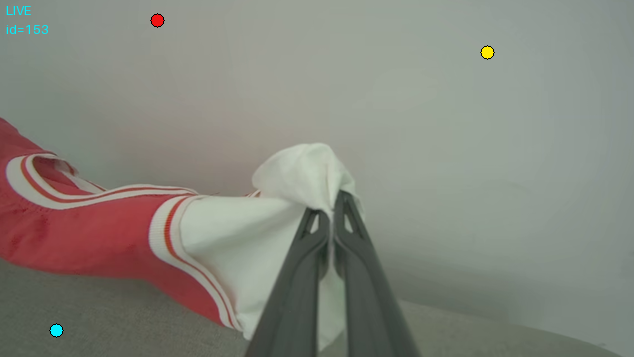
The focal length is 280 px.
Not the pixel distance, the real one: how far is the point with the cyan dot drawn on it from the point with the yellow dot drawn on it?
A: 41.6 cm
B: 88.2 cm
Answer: A
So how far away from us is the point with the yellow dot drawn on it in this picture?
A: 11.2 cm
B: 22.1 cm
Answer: B
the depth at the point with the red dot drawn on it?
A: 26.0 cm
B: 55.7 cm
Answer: A
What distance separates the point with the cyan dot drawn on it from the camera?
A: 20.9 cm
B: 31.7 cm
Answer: A
